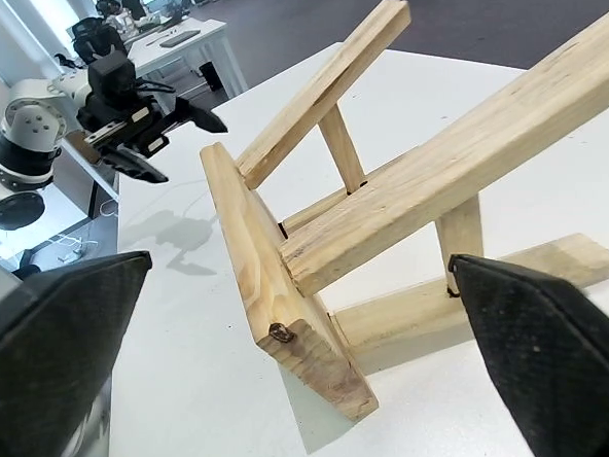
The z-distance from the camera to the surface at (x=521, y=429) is 6.8 cm.
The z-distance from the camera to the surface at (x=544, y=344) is 6.1 cm.
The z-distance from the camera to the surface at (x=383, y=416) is 21.3 cm.
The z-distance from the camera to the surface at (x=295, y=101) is 27.8 cm.
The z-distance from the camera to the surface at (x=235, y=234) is 18.1 cm.
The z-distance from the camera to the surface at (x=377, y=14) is 26.7 cm.
